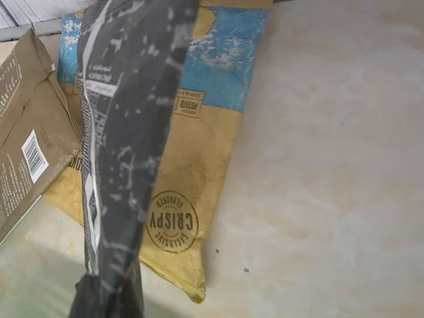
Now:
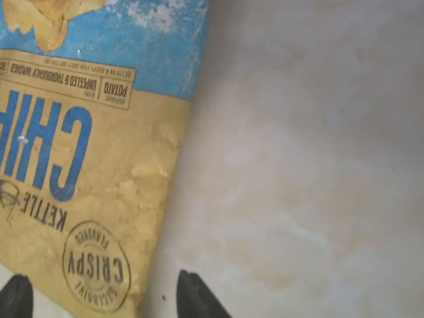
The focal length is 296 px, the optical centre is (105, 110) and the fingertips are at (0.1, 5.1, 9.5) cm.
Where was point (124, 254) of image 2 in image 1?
[194, 210]
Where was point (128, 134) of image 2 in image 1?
[197, 133]
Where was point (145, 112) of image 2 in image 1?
[210, 119]
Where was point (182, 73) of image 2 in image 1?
[236, 95]
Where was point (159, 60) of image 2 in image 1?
[221, 86]
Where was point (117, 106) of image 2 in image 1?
[190, 115]
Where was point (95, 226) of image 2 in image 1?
[172, 193]
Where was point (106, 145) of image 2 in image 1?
[182, 140]
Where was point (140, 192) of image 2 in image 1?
[206, 170]
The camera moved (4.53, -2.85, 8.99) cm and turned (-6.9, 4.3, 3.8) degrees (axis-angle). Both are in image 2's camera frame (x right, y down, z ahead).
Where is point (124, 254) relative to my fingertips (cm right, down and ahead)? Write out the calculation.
Same point in image 1: (194, 210)
Lens distortion: small
Corrected for the turn = (194, 210) rotated by (6.9, -4.3, -3.8) degrees = (173, 165)
Parallax in y = 165 - 254 = -89 px
Pixels from centre = 165 - 110 = 55 px
Depth = (focal length * move down - pixels from centre * move ahead) / parallax = (296 * (-2.85) - 55 * 8.99) / (-89) = (-843.6 - 494.45) / (-89) = -1338.05 / (-89) = 15.0 cm
Right of the camera: about 1.0 cm
Down from the camera: about 6.8 cm
From the fingertips = (right, down, depth) - fingertips = (1.0, 6.8, 15.0) - (0.1, 5.1, 9.5) = (0.9, 1.7, 5.5) cm
Would the fingertips close on that exact spot? no
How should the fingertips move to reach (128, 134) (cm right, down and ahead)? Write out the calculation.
Same point in image 1: (197, 133)
Lens distortion: small
Corrected for the turn = (197, 133) rotated by (6.9, -4.3, -3.8) degrees = (173, 92)
Parallax in x = 173 - 128 = 45 px
Pixels from centre = 173 - 105 = 68 px
Depth = (focal length * move right - pixels from centre * move ahead) / parallax = (296 * 4.53 - 68 * 8.99) / 45 = (1340.88 - 611.32) / 45 = 729.56 / 45 = 16.2 cm
Right of the camera = (x - centre x) * depth / focal length = (128 - 105) * 16.2 / 296 = 1.3 cm
Down from the camera = (y - centre y) * depth / focal length = (134 - 110) * 16.2 / 296 = 1.3 cm
From the fingertips = (right, down, depth) - fingertips = (1.3, 1.3, 16.2) - (0.1, 5.1, 9.5) = (1.2, -3.8, 6.7) cm
Would the fingertips close on that exact spot? no
